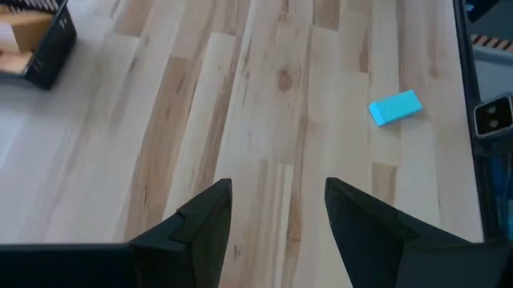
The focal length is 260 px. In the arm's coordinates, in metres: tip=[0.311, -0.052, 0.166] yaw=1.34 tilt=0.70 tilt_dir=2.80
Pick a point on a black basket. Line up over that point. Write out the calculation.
Black basket: pixel (40, 74)
Going straight down, the gripper lands at: (252, 221)
Gap right in the picture ≈ -0.235 m
Gap up in the picture ≈ 0.151 m
Picture right, in the arm's axes = (cos(yaw), sin(yaw)) = (cos(1.34), sin(1.34)) = (0.229, 0.973)
Picture up, in the arm's axes = (-sin(yaw), cos(yaw)) = (-0.973, 0.229)
Move = gap right × picture right + gap up × picture up = -0.235 × (0.229, 0.973) + 0.151 × (-0.973, 0.229) = (-0.201, -0.194) m
Goal = tip + move = (0.311, -0.052) + (-0.201, -0.194) = (0.110, -0.246) m
Distance to move = √((-0.201)² + (-0.194)²) = 0.279 m
Lined up already (within 0.02 m)? 0.279 ≥ 0.02, so no
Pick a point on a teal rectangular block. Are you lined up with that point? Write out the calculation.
Teal rectangular block: pixel (401, 105)
Going straight down, the gripper lands at: (252, 221)
Gap right in the picture ≈ 0.188 m
Gap up in the picture ≈ 0.141 m
Picture right, in the arm's axes = (cos(yaw), sin(yaw)) = (cos(1.34), sin(1.34)) = (0.229, 0.973)
Picture up, in the arm's axes = (-sin(yaw), cos(yaw)) = (-0.973, 0.229)
Move = gap right × picture right + gap up × picture up = 0.188 × (0.229, 0.973) + 0.141 × (-0.973, 0.229) = (-0.094, 0.215) m
Goal = tip + move = (0.311, -0.052) + (-0.094, 0.215) = (0.217, 0.163) m
Distance to move = √((-0.094)² + 0.215²) = 0.235 m
Lined up (within 0.02 m)? 0.235 ≥ 0.02, so no
